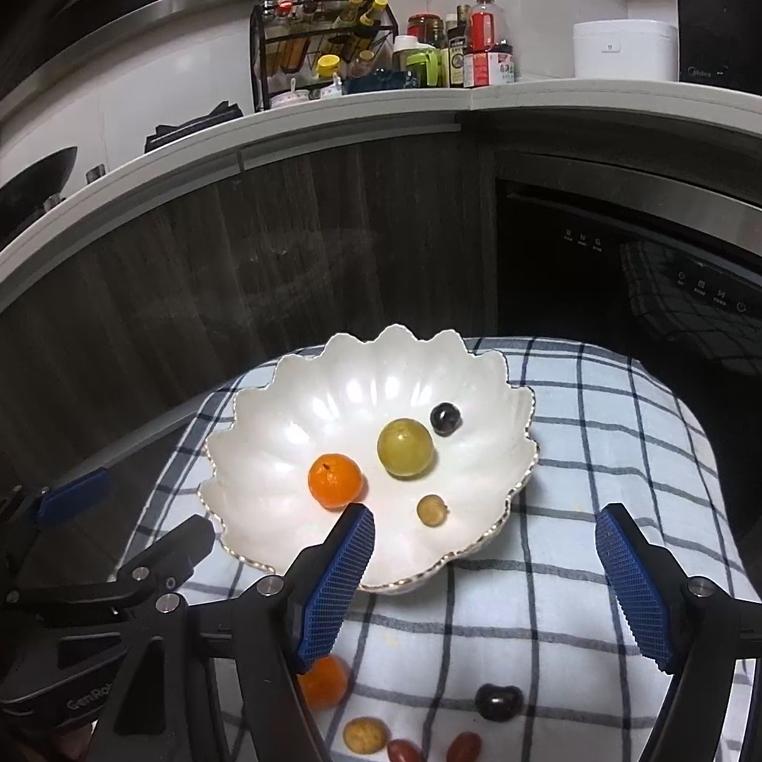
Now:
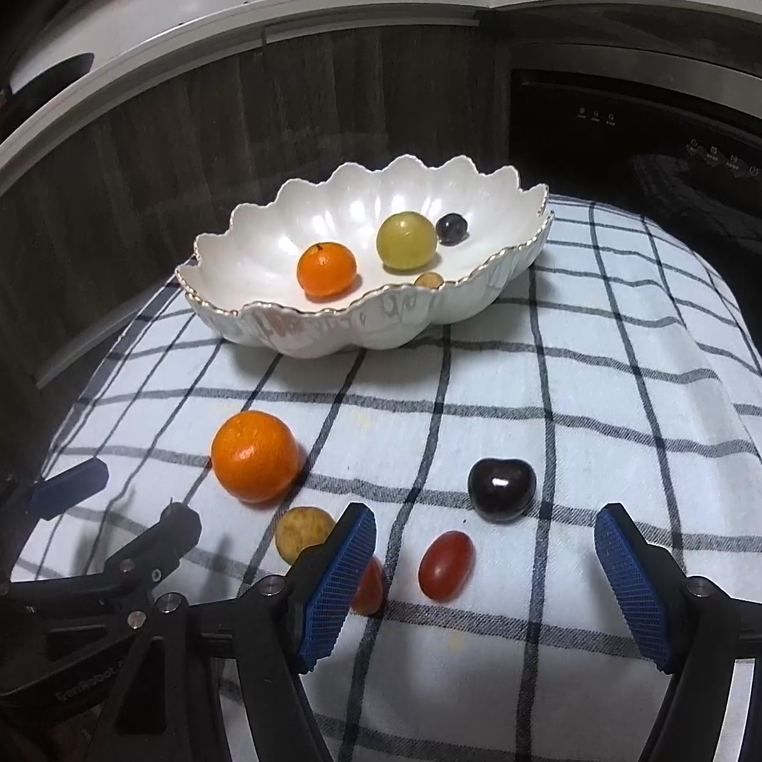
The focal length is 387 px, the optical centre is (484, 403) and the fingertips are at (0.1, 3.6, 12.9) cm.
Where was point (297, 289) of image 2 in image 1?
[310, 495]
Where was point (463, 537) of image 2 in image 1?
[474, 735]
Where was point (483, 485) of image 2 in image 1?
[486, 702]
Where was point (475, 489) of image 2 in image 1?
[480, 706]
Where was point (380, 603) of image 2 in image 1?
out of view
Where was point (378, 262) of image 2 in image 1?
[381, 465]
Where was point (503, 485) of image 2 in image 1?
[500, 702]
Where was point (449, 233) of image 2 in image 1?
[444, 425]
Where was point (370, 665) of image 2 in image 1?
out of view
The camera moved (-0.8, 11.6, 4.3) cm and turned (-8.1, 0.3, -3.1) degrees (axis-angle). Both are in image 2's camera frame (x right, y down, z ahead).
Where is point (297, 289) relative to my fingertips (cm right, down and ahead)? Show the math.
Match in image 1: (310, 495)
Lens distortion: too large to triangulate
Estimated depth: about 28.0 cm
Right of the camera: about -15.2 cm
Down from the camera: about -9.3 cm
From the fingertips = (right, down, depth) - fingertips = (-15.2, -9.3, 28.0) - (0.1, 3.6, 12.9) = (-15.3, -12.9, 15.1) cm
Between the fingers? no
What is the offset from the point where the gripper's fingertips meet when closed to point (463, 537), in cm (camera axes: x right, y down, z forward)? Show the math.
Match in image 1: (474, 735)
Lens distortion: too large to triangulate
Estimated depth: about 14.5 cm
Right of the camera: about -0.8 cm
Down from the camera: about 5.2 cm
From the fingertips = (right, down, depth) - fingertips = (-0.8, 5.2, 14.5) - (0.1, 3.6, 12.9) = (-0.9, 1.6, 1.6) cm
Between the fingers? no
